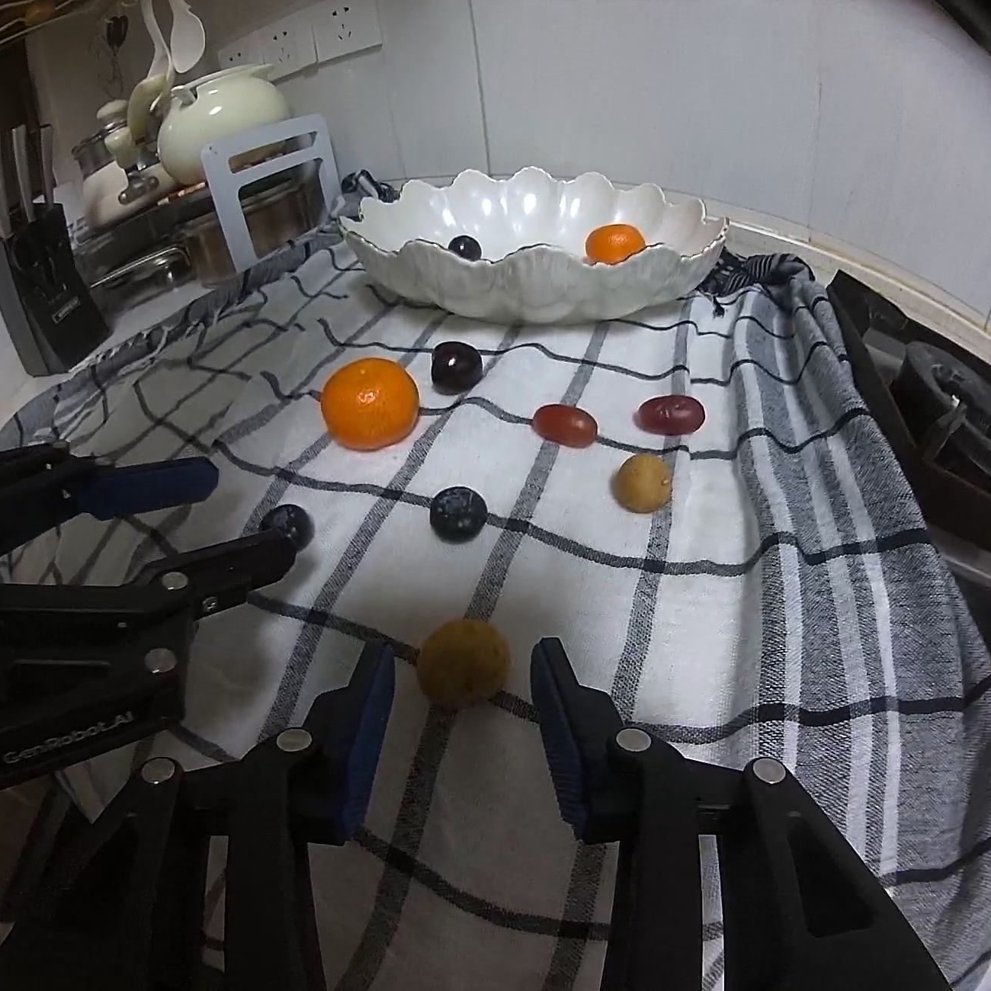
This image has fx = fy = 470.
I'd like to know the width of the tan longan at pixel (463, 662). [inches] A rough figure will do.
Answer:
~1 inch.
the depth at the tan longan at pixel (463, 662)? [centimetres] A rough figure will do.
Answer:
~13 centimetres.
